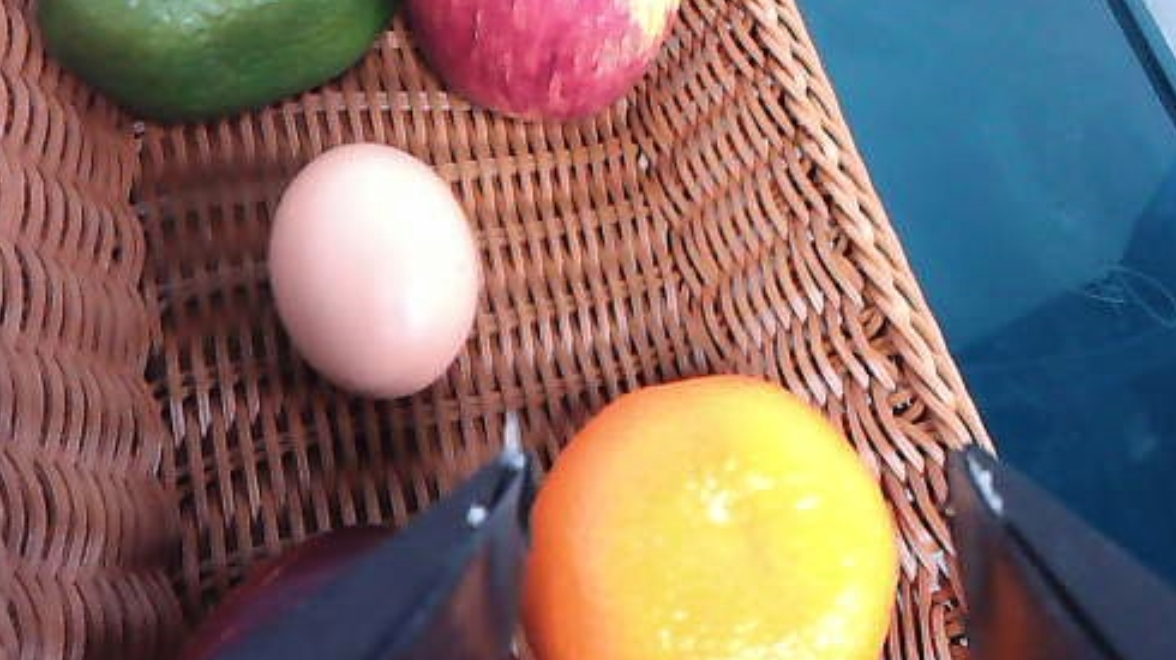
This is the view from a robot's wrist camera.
If objects are stored in an array ordered by image column, with index 0 at the left, which gets index 0: the egg at (370, 255) or the orange at (711, 582)? Format: JSON
Answer: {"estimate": "the egg"}
If paper is unrolled rightward across the image from beyond both, which of the orange at (711, 582) or the egg at (370, 255) vanishes under it second? Format: JSON
Answer: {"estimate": "the orange"}
Would turning the camera right swing it away from or toward the basket at (147, 442)? Format: JSON
Answer: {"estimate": "away from"}
